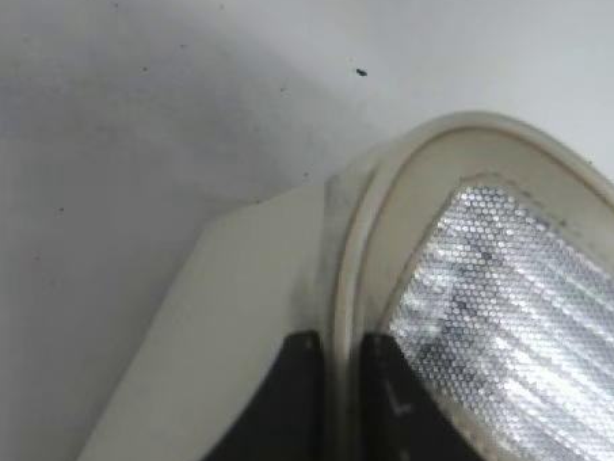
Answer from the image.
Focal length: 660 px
Operator: hey which is further back, point (x=465, y=448) or point (x=235, y=147)
Return JSON.
Robot: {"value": "point (x=235, y=147)"}
Operator: Depth to point (x=369, y=49), please. (in centimeters) Return JSON.
Robot: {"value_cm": 26.6}
Operator: What's the depth of point (x=37, y=210) in this frame? (in centimeters) Return JSON.
Robot: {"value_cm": 22.7}
